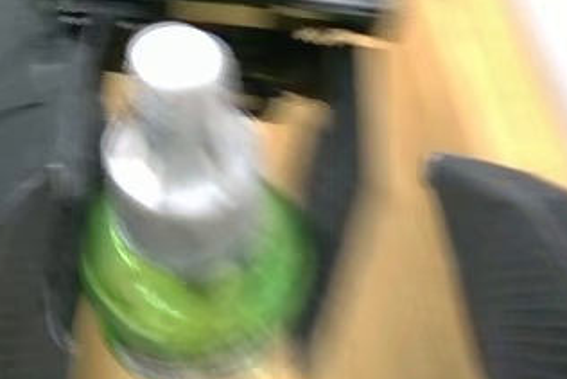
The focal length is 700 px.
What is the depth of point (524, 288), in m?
0.08
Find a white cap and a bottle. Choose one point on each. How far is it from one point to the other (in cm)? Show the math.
White cap: at (180, 155), depth ≈ 11.3 cm
Bottle: at (196, 254), depth ≈ 12.2 cm
Gap in the image plane ≈ 1.8 cm
Depth gap = 12.2 - 11.3 = 0.9 cm
Distance = sqrt(gap in the image plane^2 + depth gap^2) = sqrt(1.8^2 + 0.9^2) = 2.0 cm
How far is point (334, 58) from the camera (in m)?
0.17
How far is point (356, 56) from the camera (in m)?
0.17
